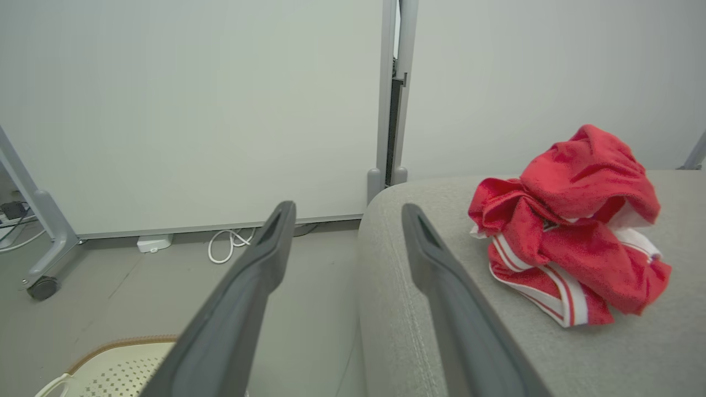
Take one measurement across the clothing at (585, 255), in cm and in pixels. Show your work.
Actual size ≈ 14.3 cm
Opposite edges: (534, 159), (614, 307)
Apparent size = sqrt((614 - 534)^2 + (307 - 159)^2) = 168 px
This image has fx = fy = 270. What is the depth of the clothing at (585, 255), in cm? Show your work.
Distance = focal length * actual size / apparent size = 270 * 14.3 / 168 = 23.0 cm
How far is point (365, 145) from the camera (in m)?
0.752
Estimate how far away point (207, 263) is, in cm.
80.6
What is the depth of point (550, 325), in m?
0.237
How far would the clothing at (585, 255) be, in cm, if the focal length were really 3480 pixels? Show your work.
Distance = focal length * actual size / apparent size = 3480 * 14.3 / 168 = 296.2 cm
